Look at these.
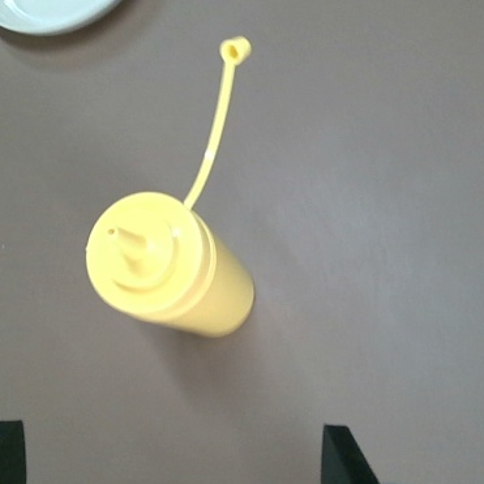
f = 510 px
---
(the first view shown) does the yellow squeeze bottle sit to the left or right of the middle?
left
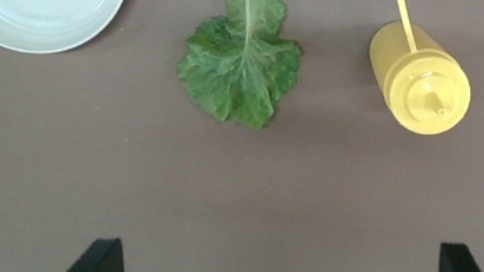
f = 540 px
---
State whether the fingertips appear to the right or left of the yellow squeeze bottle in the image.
left
